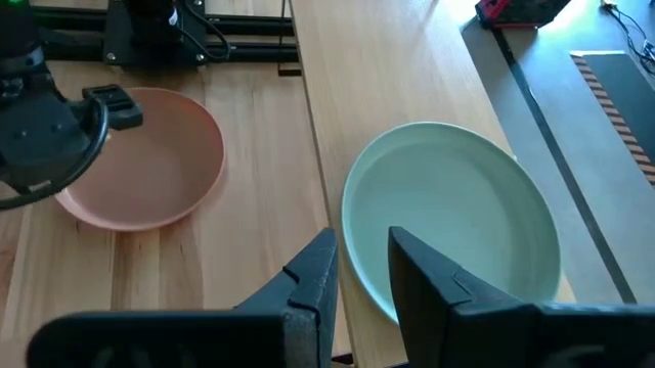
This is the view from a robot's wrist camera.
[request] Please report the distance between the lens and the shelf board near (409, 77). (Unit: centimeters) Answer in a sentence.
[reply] In camera coordinates, the shelf board near (409, 77) has a depth of 34.3 cm.
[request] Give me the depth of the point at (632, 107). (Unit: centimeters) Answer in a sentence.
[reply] In camera coordinates, the point at (632, 107) has a depth of 202.5 cm.
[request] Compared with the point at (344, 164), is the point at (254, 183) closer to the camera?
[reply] No
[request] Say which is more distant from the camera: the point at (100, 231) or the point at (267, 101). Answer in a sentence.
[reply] Of the point at (100, 231) and the point at (267, 101), the one with the larger depth is the point at (267, 101).
